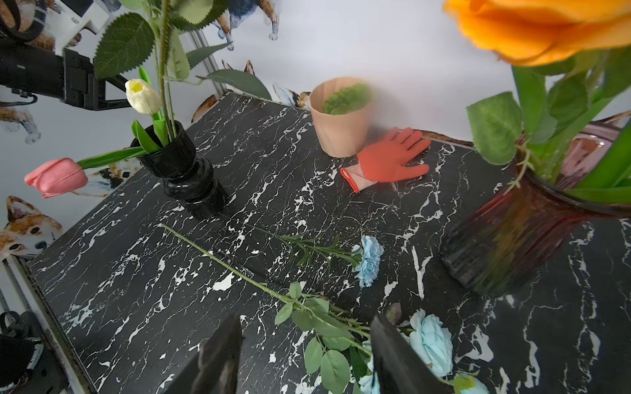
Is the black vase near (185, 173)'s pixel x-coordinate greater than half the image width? no
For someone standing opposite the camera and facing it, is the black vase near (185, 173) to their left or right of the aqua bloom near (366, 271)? right
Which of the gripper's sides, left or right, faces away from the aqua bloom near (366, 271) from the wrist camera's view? left
